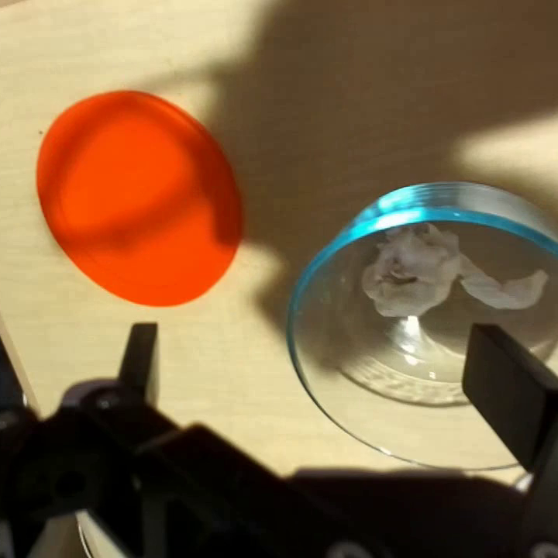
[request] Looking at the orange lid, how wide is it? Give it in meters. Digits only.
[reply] 0.152
